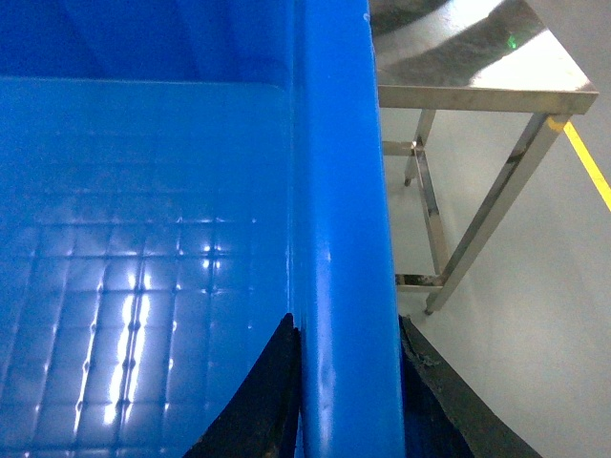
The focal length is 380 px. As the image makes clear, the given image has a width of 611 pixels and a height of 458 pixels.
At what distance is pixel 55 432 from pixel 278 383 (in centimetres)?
19.8

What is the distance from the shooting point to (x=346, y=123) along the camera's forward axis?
8.1cm

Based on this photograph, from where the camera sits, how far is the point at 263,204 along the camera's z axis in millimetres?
248

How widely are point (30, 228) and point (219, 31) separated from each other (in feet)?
0.550

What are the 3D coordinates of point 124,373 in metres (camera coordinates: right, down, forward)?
(-0.104, 0.076, 0.210)

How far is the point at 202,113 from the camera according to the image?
266 millimetres

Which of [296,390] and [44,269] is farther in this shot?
[44,269]

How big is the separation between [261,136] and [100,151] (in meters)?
0.107

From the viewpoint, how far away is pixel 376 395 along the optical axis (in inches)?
2.63

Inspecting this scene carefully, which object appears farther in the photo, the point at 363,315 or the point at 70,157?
the point at 70,157

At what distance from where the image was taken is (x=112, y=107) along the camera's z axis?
0.264 m

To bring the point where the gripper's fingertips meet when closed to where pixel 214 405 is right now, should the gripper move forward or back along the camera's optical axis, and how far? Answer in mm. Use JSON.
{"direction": "forward", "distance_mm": 101}

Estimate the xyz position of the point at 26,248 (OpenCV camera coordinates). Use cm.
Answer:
(-17.4, 0.8, 23.0)

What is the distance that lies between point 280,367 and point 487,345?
128.2 cm

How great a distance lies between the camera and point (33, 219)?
23.7 centimetres

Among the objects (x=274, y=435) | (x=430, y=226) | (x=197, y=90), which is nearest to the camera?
(x=274, y=435)

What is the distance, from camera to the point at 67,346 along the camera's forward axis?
21.3 centimetres

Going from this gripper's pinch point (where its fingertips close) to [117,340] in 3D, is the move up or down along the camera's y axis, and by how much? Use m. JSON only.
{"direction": "down", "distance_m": 0.036}

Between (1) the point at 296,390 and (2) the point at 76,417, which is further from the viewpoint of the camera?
(2) the point at 76,417

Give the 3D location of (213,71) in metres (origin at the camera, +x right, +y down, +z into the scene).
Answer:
(-0.068, -0.113, 0.260)

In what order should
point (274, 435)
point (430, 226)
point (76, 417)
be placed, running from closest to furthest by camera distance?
point (274, 435) → point (76, 417) → point (430, 226)

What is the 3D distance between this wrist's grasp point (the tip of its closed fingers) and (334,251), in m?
0.034

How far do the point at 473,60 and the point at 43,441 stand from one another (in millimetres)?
719

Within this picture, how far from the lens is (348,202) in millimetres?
76

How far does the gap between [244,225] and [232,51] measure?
0.369 feet

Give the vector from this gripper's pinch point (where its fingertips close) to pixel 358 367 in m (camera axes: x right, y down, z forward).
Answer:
(-0.001, 0.001, -0.033)

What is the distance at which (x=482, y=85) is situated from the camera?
620 mm
